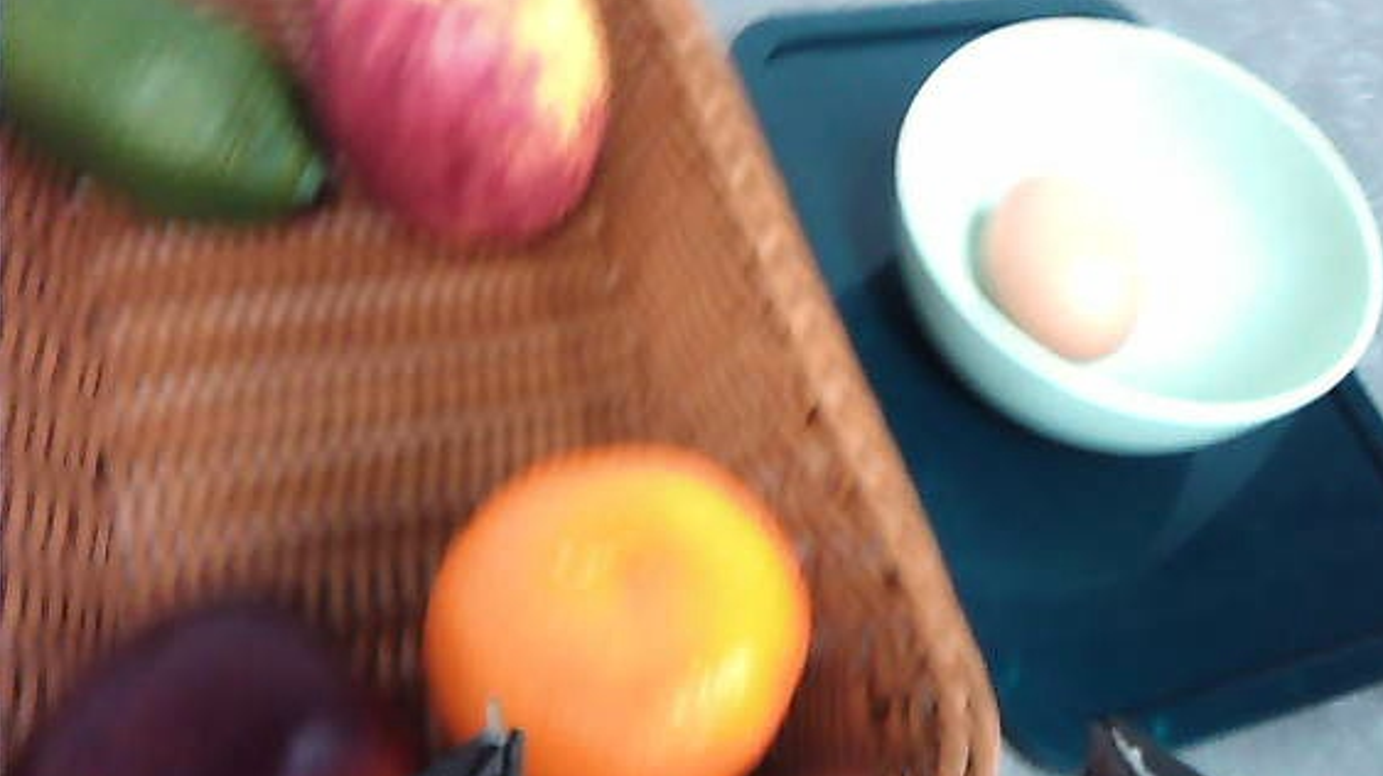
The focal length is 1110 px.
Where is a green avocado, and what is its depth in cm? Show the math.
Pixel: (131, 84)
Edge pixels: (110, 183), (193, 8)
Apparent size = √((193 - 110)² + (183 - 8)²) = 194 px
True size ≈ 4.6 cm
Distance from the camera = focal length · true size / apparent size = 1110 · 4.6 / 194 = 26.3 cm
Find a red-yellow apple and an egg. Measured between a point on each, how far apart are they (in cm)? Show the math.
Red-yellow apple: pixel (458, 35), depth ≈ 25.2 cm
Egg: pixel (1059, 251), depth ≈ 33.2 cm
Difference in the image plane ≈ 15.6 cm
Depth difference = 33.2 - 25.2 = 8.0 cm
Straight-line distance = √(difference in the image plane² + depth difference²) = √(15.6² + 8.0²) = 17.5 cm
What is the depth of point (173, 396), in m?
0.272
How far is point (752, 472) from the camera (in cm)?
26.8
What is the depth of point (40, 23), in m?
0.251
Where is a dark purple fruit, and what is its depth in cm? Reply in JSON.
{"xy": [219, 747], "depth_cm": 18.5}
